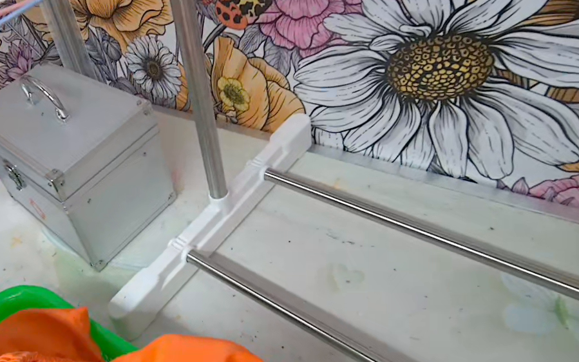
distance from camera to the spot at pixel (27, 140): 46.8 cm
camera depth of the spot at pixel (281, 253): 55.5 cm
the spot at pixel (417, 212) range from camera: 60.1 cm
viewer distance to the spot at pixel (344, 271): 53.7 cm
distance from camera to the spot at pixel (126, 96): 51.6 cm
